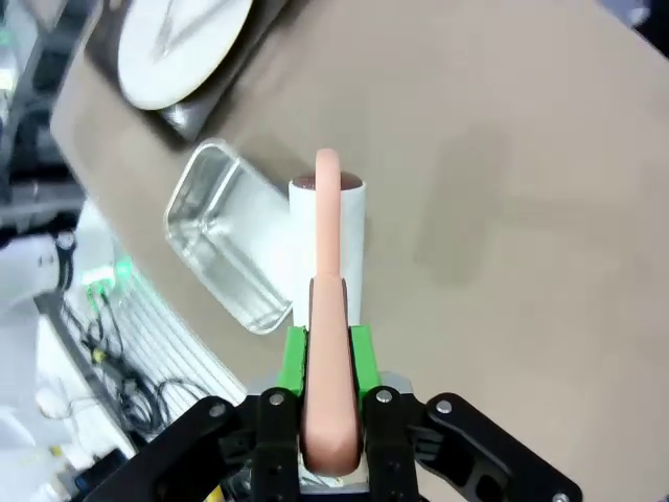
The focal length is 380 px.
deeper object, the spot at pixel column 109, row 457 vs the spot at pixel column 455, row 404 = The spot at pixel column 109, row 457.
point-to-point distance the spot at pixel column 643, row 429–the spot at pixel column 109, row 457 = 113.3 cm.
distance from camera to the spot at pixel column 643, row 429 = 26.9 cm.
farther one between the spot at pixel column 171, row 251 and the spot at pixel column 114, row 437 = The spot at pixel column 114, row 437.
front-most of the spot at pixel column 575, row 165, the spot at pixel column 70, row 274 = The spot at pixel column 575, row 165.
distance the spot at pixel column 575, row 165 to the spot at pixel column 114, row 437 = 111.8 cm.
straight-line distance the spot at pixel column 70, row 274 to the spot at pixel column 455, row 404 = 79.4 cm.
